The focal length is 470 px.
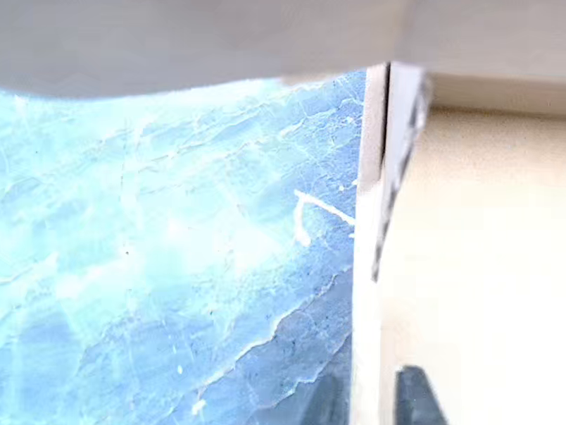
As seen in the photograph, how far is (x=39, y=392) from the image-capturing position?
201 mm

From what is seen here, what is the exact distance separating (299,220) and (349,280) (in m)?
0.034

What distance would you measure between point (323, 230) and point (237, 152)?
0.188 ft

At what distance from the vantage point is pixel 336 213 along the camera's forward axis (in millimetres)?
215

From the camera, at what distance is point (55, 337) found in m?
0.208

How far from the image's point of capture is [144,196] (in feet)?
0.759

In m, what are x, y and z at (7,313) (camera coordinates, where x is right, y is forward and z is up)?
(-0.104, 0.215, -0.034)

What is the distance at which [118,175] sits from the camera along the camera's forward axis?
238mm

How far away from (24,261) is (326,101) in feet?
0.482

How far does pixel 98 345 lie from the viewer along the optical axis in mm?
205

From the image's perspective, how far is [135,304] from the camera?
0.210 m

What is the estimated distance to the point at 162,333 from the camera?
203 millimetres

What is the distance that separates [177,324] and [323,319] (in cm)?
5.7

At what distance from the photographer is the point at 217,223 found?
0.725 feet

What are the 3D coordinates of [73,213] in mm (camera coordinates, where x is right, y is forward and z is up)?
(-89, 232, 2)

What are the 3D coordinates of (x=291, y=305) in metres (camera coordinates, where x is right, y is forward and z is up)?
(0.005, 0.200, -0.034)
